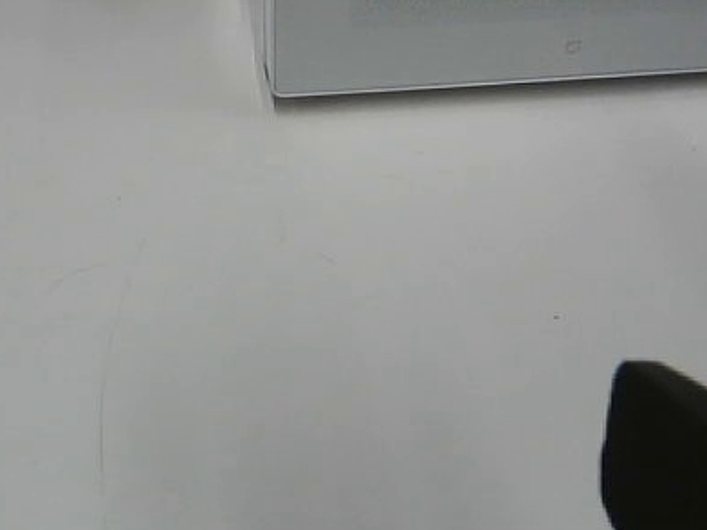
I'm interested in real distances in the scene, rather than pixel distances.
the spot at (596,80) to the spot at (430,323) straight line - 22.5 centimeters
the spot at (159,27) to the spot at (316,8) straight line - 16.1 centimeters
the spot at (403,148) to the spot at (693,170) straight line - 16.3 centimeters
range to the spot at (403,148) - 53.3 centimeters
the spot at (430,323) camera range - 45.2 centimeters
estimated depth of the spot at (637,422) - 11.8 centimeters
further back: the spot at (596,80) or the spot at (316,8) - The spot at (596,80)
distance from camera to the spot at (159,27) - 60.0 centimeters
